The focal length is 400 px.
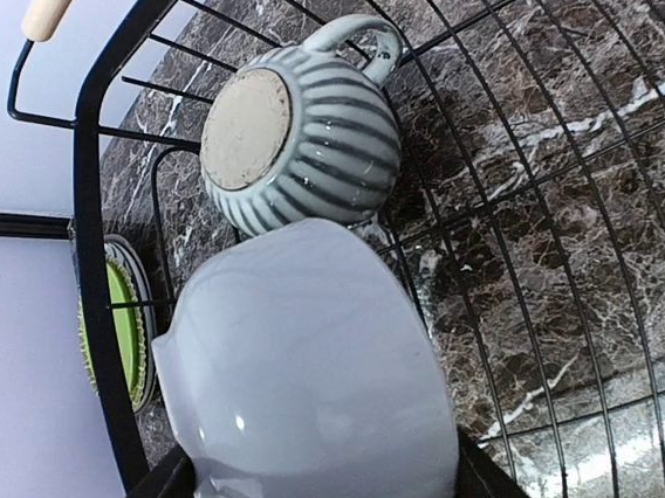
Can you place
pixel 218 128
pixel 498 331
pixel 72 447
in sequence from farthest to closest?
pixel 72 447 → pixel 498 331 → pixel 218 128

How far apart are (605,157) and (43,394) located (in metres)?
0.673

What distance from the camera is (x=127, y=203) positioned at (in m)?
0.439

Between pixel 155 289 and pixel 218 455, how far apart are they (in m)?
0.358

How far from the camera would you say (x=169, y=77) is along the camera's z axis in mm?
399

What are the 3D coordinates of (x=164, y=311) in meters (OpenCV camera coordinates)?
(-0.169, 0.064, 0.379)

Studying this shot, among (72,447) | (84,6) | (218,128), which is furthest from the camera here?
(72,447)

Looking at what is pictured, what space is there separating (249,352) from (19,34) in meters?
0.479

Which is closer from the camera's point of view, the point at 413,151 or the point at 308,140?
the point at 308,140

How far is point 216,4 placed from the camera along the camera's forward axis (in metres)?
0.358

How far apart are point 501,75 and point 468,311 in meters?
0.135

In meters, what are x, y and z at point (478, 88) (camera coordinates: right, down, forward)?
(0.085, -0.093, 0.210)

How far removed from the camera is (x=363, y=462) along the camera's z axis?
0.069m

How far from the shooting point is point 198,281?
0.282 ft

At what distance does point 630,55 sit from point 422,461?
0.221m

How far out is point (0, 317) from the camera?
454 millimetres

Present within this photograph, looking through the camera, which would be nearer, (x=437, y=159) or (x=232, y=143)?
(x=232, y=143)

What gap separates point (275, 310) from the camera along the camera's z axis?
0.080 metres

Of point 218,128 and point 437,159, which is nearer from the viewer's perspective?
point 218,128

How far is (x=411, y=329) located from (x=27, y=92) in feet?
1.764

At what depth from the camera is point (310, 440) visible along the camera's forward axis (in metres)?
0.070

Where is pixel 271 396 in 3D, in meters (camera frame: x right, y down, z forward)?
(-0.012, 0.028, 0.073)

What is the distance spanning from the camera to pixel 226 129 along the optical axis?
0.176 metres
